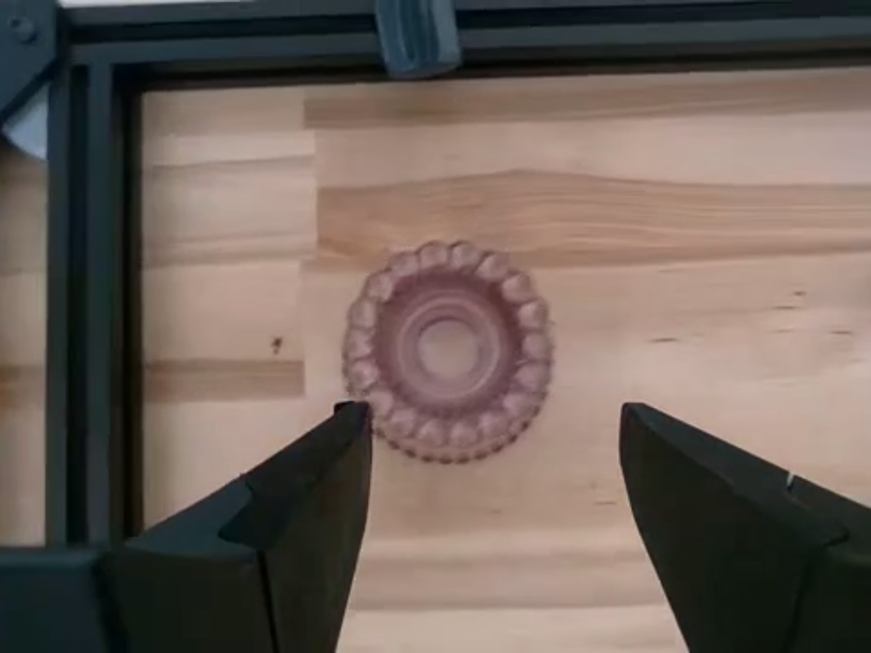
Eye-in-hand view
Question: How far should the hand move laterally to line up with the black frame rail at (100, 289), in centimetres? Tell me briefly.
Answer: Around 11.9 cm to the left.

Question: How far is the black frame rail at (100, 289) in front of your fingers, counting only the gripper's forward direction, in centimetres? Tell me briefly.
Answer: Something like 7.9 cm.

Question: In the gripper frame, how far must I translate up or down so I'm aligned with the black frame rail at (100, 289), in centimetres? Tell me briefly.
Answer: Just 0.6 cm up.

